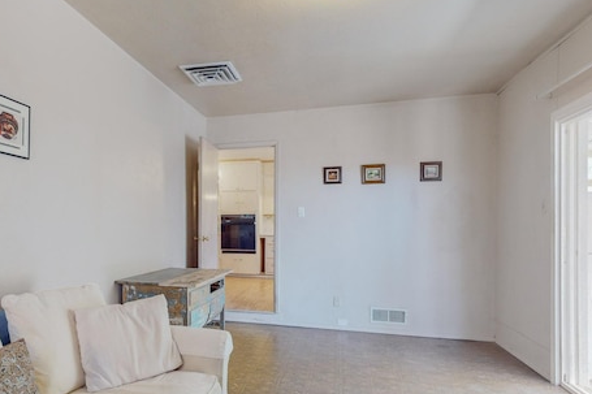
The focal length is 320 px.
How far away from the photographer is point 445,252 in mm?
3487

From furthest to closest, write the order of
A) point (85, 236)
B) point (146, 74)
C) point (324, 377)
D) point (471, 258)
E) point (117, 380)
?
1. point (471, 258)
2. point (146, 74)
3. point (324, 377)
4. point (85, 236)
5. point (117, 380)

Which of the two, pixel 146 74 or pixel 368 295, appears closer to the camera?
pixel 146 74

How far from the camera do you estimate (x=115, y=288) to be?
229 centimetres

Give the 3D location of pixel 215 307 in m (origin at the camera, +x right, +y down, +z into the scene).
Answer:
(-0.71, 0.97, 2.67)

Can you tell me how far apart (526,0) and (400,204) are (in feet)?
6.63

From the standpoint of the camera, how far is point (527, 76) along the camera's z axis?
116 inches

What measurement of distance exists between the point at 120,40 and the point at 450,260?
12.0ft

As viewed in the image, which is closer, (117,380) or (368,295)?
(117,380)

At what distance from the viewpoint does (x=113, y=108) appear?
2410 mm

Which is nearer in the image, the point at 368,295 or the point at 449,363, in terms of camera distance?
the point at 449,363

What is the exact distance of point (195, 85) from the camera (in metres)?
3.14

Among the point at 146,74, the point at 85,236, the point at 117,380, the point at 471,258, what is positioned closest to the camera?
the point at 117,380

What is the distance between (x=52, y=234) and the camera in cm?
181

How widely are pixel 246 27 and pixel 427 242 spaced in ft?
8.98

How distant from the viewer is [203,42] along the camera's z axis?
2.46 m

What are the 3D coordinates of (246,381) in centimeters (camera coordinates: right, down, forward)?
(-38, 142, 231)

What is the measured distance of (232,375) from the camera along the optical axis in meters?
2.42

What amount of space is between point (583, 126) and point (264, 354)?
3.16 metres

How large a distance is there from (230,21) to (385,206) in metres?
2.41

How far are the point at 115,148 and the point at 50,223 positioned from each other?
784mm

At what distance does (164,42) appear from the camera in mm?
2437

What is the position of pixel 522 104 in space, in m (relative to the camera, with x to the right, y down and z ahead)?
(2.04, -0.81, 3.03)
